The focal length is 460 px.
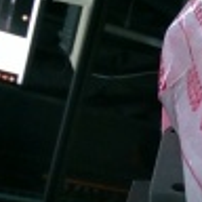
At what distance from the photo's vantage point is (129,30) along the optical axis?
167.8 centimetres

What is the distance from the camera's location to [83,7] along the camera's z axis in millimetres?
1445

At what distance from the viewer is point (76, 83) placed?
123.6 centimetres

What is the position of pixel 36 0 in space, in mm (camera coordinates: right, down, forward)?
(-223, -368, 1885)

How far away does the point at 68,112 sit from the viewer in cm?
123.3

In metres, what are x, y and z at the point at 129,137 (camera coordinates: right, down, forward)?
(0.108, 0.137, 1.734)

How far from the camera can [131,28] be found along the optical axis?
1.699 meters

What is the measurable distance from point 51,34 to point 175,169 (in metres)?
1.850

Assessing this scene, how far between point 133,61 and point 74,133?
772mm

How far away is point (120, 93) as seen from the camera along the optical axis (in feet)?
6.863

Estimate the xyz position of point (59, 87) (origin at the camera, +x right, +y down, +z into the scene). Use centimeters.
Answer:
(-15.1, -5.0, 194.6)

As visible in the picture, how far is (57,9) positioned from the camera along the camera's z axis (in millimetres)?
1905

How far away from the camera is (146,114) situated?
7.077 feet

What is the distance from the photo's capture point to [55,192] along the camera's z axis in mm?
1229
